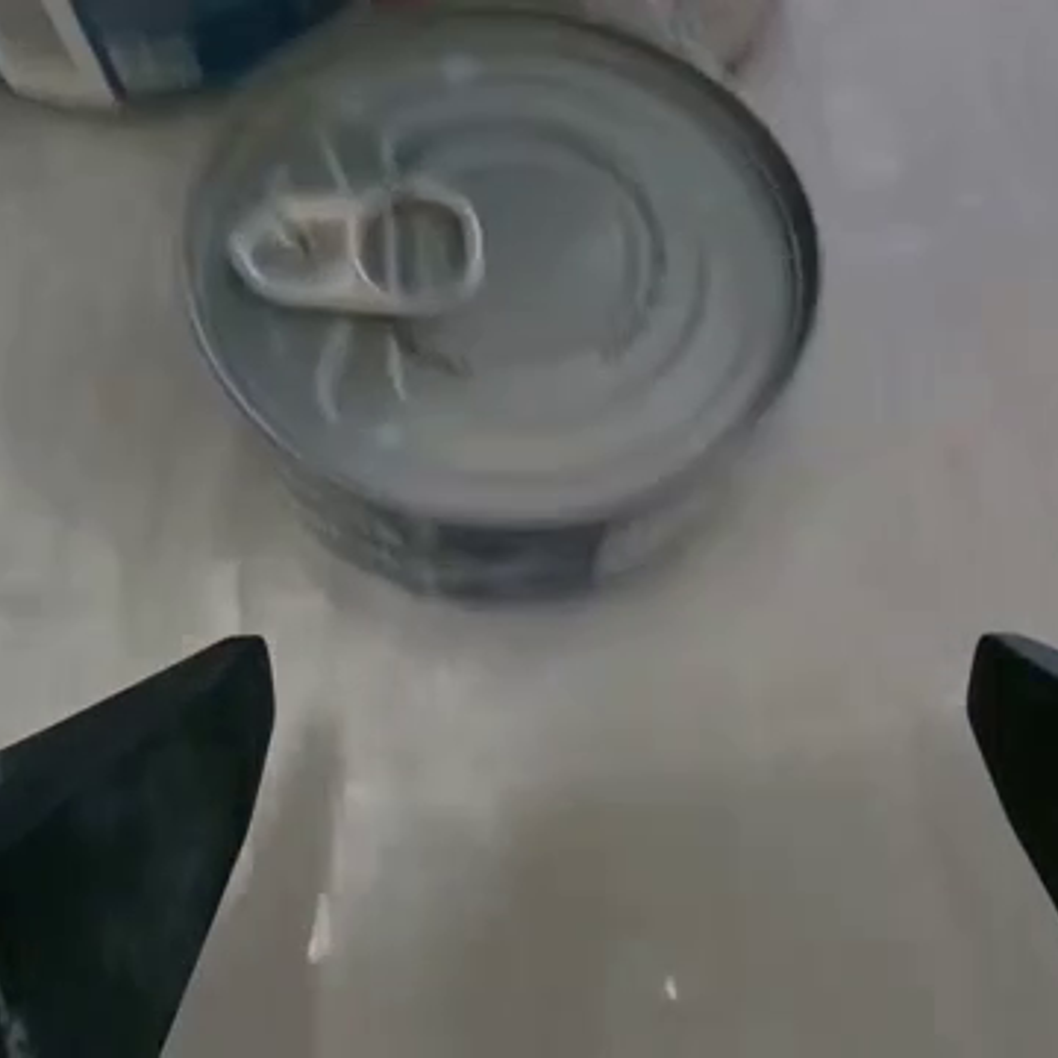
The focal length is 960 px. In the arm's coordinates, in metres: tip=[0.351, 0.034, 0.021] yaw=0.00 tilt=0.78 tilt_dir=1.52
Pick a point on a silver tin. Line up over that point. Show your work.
Silver tin: pixel (627, 377)
Going straight down, the gripper lands at: (615, 749)
Gap right in the picture: about -0.001 m
Gap up in the picture: about 0.041 m
Picture right, in the arm's axes = (cos(yaw), sin(yaw)) = (cos(0.00), sin(0.00)) = (1.000, 0.000)
Picture up, in the arm's axes = (-sin(yaw), cos(yaw)) = (0.000, 1.000)
Move = gap right * picture right + gap up * picture up = -0.001 * (1.000, 0.000) + 0.041 * (0.000, 1.000) = (-0.001, 0.041) m
Goal = tip + move = (0.351, 0.034) + (-0.001, 0.041) = (0.350, 0.075) m
Length of the move = sqrt((-0.001)^2 + 0.041^2) = 0.041 m
Already lined up (within 0.02 m)? 0.041 >= 0.02, so no
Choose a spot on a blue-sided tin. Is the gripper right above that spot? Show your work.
Blue-sided tin: pixel (83, 54)
Going straight down, the gripper lands at: (615, 749)
Gap right in the picture: about -0.089 m
Gap up in the picture: about 0.109 m
Picture right, in the arm's axes = (cos(yaw), sin(yaw)) = (cos(0.00), sin(0.00)) = (1.000, 0.000)
Picture up, in the arm's axes = (-sin(yaw), cos(yaw)) = (0.000, 1.000)
Move = gap right * picture right + gap up * picture up = -0.089 * (1.000, 0.000) + 0.109 * (0.000, 1.000) = (-0.089, 0.109) m
Goal = tip + move = (0.351, 0.034) + (-0.089, 0.109) = (0.262, 0.143) m
Length of the move = sqrt((-0.089)^2 + 0.109^2) = 0.141 m
Lined up (within 0.02 m)? 0.141 >= 0.02, so no
